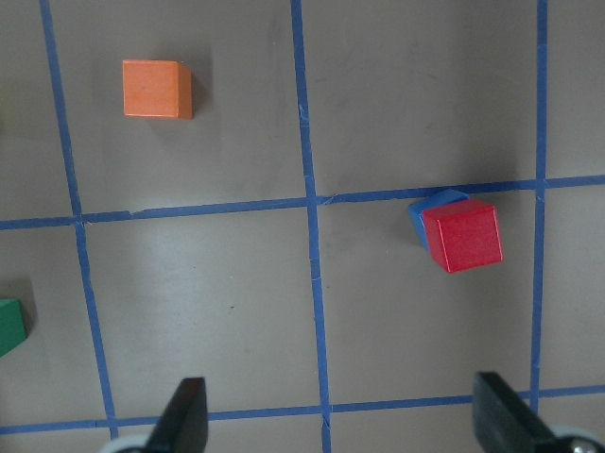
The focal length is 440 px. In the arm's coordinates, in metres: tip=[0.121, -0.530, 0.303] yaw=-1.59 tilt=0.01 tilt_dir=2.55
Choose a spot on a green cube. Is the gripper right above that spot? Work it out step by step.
Green cube: pixel (11, 320)
Where the gripper would land: (317, 247)
Gap right in the image ≈ -0.325 m
Gap up in the image ≈ -0.069 m
Image right, in the arm's axes = (cos(yaw), sin(yaw)) = (cos(-1.59), sin(-1.59)) = (-0.019, -1.000)
Image up, in the arm's axes = (-sin(yaw), cos(yaw)) = (1.000, -0.019)
Move = gap right · image right + gap up · image up = -0.325 · (-0.019, -1.000) + (-0.069) · (1.000, -0.019) = (-0.063, 0.326) m
Goal = tip + move = (0.121, -0.530) + (-0.063, 0.326) = (0.058, -0.204) m
Length of the move = √((-0.063)² + 0.326²) = 0.332 m
Lined up (within 0.02 m)? 0.332 ≥ 0.02, so no
